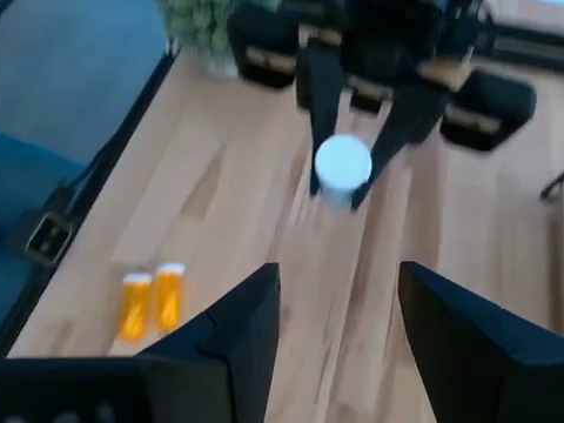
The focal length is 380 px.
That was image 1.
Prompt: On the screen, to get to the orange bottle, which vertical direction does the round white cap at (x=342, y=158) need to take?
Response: down

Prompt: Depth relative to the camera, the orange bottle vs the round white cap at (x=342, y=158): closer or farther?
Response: farther

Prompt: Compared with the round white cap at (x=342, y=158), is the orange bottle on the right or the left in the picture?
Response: left

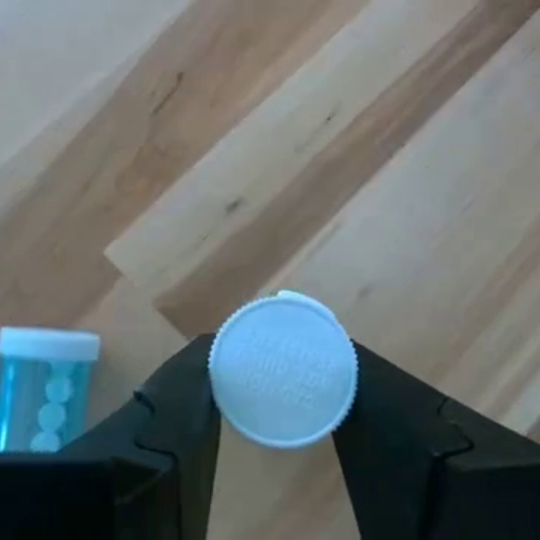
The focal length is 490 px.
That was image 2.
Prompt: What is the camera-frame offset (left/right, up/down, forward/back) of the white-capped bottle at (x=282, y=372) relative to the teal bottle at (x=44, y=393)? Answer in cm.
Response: right 6.2, then up 1.7, then back 5.3

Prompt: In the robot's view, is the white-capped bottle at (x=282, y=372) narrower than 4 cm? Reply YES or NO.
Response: YES

